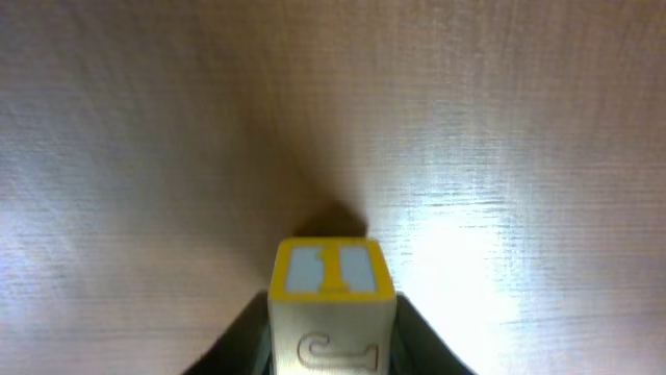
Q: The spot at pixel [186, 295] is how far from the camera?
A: Around 11.4 centimetres.
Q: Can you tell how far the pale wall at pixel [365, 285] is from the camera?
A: I can't see the pale wall here.
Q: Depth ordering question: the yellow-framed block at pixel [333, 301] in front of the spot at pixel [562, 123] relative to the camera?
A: yes
